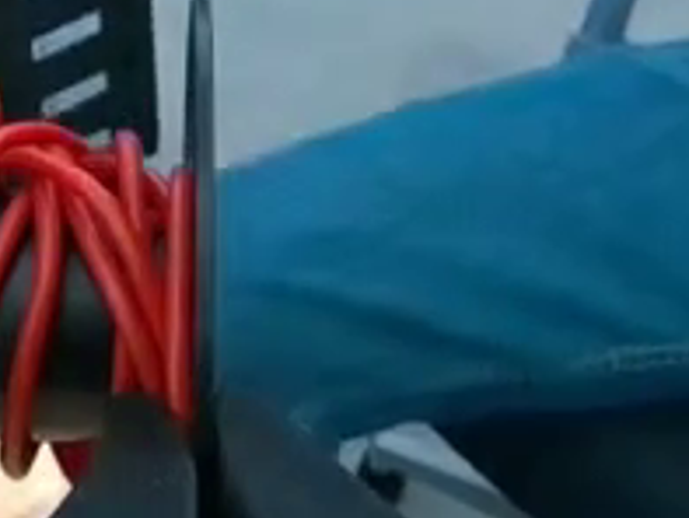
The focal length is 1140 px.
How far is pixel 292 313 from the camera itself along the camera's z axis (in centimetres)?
55.7

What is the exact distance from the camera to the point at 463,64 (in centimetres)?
171.1

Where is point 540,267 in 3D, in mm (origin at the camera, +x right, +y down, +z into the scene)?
(94, 4, 602)

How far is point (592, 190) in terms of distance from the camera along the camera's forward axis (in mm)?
621

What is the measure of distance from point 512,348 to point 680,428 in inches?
5.22

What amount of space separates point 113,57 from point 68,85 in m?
0.033

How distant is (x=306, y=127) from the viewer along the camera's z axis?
5.226 feet

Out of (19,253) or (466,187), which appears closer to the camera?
(19,253)

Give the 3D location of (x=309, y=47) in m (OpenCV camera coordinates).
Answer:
(-0.058, -0.316, 1.720)

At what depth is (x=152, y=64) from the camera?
2.260 feet

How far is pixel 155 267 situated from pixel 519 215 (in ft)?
1.658

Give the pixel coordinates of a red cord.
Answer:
(40, 278)

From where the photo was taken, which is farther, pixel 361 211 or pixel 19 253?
pixel 361 211

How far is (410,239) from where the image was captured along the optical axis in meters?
0.583

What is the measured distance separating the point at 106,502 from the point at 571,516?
0.636 metres

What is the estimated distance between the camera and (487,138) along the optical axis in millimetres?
626

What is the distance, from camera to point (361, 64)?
1.700 metres

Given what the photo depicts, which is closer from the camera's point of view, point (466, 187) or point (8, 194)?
point (8, 194)
